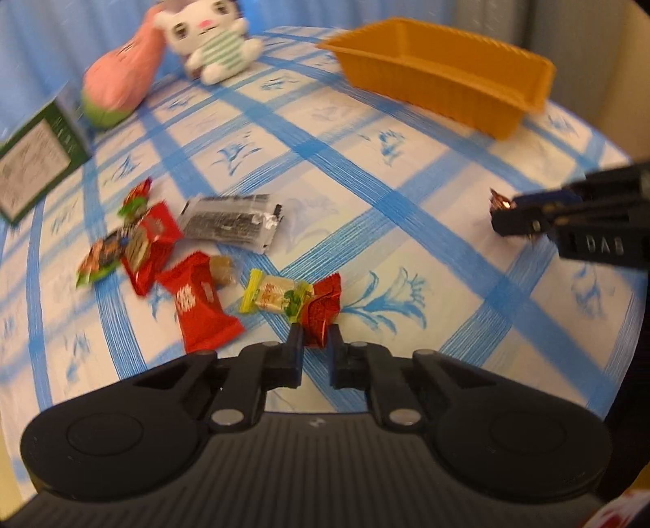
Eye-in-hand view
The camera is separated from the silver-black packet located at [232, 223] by 8.6 inches.
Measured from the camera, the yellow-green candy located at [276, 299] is 7.5 inches away.
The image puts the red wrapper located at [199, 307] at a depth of 6.9 inches.
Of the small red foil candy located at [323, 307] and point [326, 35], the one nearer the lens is the small red foil candy located at [323, 307].
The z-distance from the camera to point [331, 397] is 6.4 inches.
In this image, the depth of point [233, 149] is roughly 12.1 inches.
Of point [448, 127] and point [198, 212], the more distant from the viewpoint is point [448, 127].
